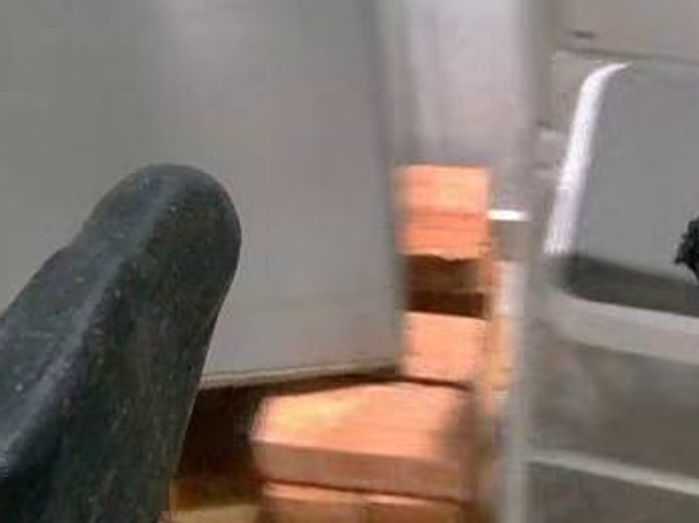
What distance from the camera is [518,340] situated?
26.84 inches

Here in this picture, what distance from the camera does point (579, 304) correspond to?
1.903 ft

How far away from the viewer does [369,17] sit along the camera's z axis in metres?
0.574

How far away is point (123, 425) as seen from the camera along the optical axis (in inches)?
2.81

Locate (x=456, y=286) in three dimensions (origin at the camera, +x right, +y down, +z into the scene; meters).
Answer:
(0.130, 0.029, 0.990)

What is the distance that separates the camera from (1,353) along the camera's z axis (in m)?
0.066

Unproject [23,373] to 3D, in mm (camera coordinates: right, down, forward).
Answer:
(-24, 8, 63)

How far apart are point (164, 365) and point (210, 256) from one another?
0.019 metres

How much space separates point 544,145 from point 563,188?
0.224 feet

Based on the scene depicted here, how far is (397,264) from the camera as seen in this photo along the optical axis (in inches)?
29.53

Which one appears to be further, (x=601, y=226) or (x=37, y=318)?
(x=601, y=226)

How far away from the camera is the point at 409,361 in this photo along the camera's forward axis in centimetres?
83.8

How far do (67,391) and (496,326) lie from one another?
930mm

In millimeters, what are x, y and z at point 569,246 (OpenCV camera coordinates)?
(166, -12, 606)

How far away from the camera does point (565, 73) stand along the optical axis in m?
0.529

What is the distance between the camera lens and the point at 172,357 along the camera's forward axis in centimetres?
8.4

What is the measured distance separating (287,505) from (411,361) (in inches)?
7.33

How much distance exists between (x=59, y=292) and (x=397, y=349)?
752mm

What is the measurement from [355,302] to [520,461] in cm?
21.0
